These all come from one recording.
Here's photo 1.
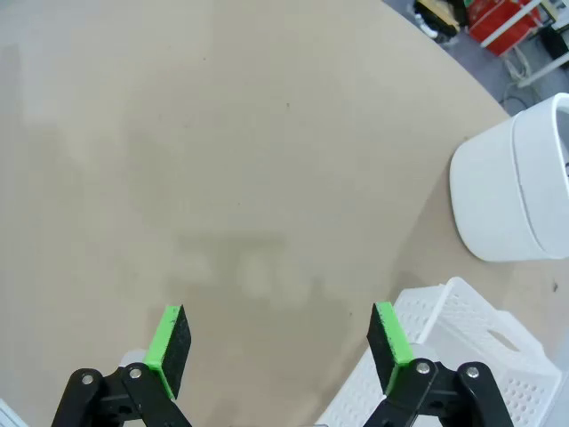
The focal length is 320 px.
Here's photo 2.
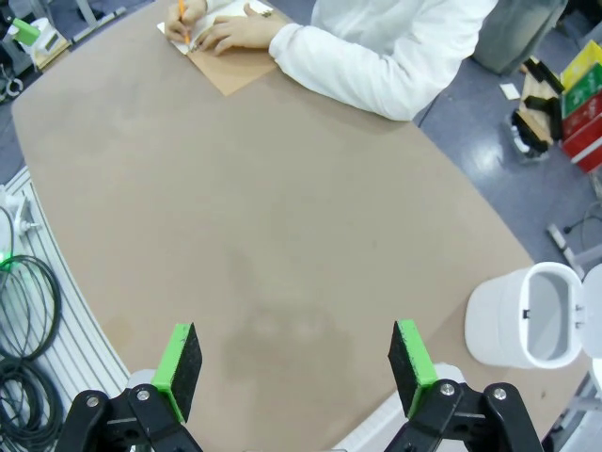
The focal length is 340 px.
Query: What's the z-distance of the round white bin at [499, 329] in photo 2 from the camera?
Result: about 36.8cm
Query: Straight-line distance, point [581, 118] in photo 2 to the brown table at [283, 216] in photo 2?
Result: about 214.5cm
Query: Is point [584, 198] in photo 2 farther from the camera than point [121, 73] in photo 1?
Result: yes
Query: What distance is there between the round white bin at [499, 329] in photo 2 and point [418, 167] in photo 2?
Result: about 28.4cm
